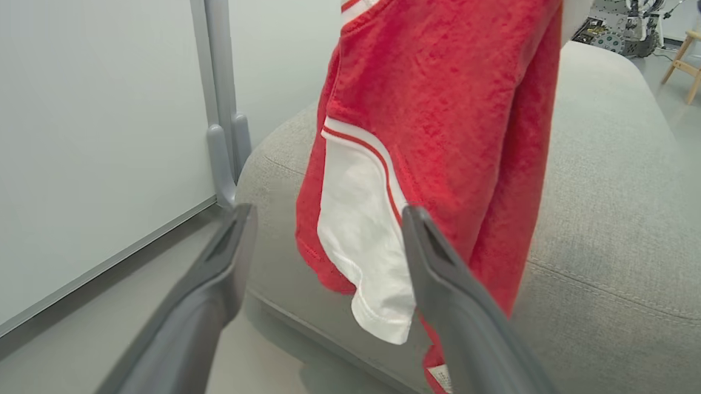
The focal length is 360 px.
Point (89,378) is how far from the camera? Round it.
49 cm
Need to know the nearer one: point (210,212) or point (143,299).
point (143,299)
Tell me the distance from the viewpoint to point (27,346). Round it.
51 cm
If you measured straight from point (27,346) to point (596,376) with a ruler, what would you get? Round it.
75 cm
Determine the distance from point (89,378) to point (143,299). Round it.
15 cm
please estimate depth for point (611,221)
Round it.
35 cm
